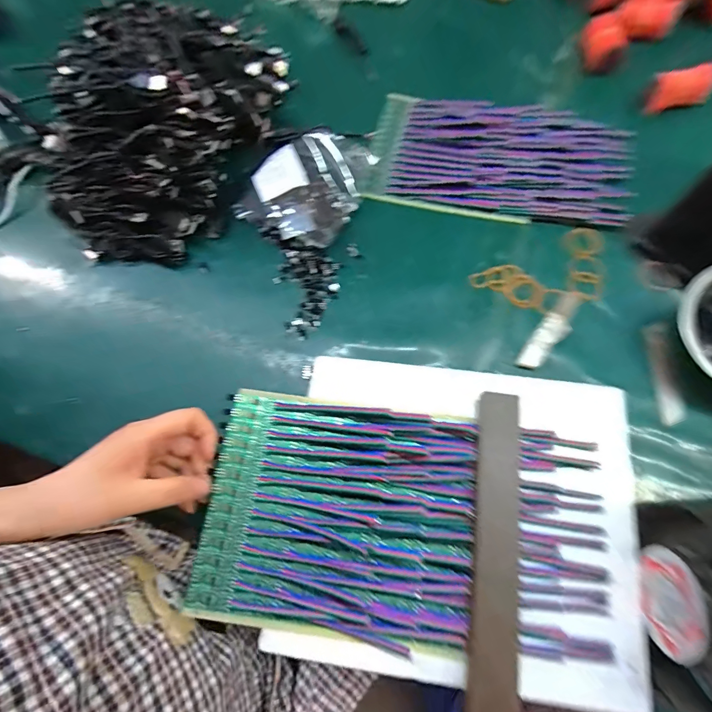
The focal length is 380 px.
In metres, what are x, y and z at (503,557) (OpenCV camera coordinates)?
(0.104, 0.142, 0.258)

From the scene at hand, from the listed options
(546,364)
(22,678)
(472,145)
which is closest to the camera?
(22,678)

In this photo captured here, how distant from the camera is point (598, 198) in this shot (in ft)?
1.308

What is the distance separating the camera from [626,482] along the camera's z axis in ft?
0.906

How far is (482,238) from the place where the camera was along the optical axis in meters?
0.412

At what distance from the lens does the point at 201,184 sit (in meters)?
0.417

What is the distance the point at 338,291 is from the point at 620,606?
1.128 feet

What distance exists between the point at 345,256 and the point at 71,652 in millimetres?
363

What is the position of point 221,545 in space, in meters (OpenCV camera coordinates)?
(-0.097, 0.138, 0.279)

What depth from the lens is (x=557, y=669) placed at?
0.234 m

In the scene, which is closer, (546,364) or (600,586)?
(600,586)

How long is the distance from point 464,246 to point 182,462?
337 millimetres

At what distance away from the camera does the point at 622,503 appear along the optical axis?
0.888 ft

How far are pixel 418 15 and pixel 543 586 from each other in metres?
0.732

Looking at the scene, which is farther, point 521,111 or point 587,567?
point 521,111

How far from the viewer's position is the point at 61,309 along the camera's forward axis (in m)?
0.422

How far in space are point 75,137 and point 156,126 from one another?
98mm

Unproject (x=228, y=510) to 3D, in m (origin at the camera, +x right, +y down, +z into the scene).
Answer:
(-0.094, 0.116, 0.287)

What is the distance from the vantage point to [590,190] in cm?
40.3

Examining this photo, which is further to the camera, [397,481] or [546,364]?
[546,364]

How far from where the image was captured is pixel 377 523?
27.5 cm

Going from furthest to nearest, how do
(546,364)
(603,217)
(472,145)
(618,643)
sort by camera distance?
1. (472,145)
2. (603,217)
3. (546,364)
4. (618,643)

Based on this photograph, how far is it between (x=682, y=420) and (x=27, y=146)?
0.741 m
